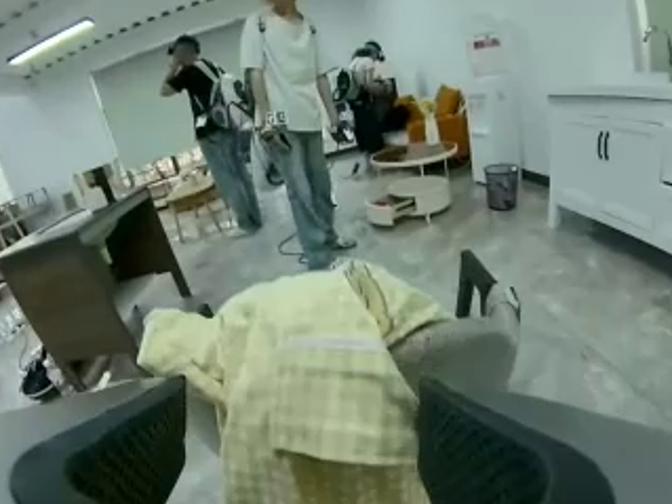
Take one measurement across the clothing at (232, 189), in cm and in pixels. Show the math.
Physical size ≈ 79.8 cm
Opposite edges: (220, 131), (240, 226)
Size in pixels = √((240 - 220)² + (226 - 131)²) = 97 px
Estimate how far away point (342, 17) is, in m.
4.214
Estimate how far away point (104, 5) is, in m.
3.002
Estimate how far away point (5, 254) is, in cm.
101.7
